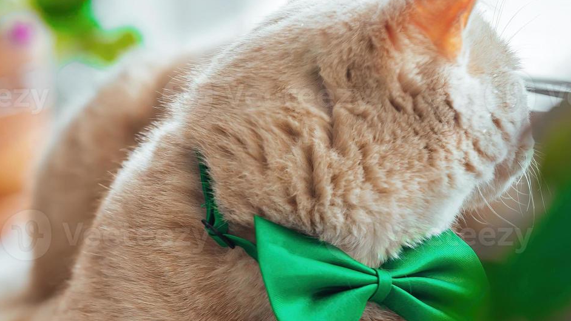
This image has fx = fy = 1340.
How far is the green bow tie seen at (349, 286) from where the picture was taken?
In camera coordinates, the green bow tie seen at (349, 286) has a depth of 54 cm.
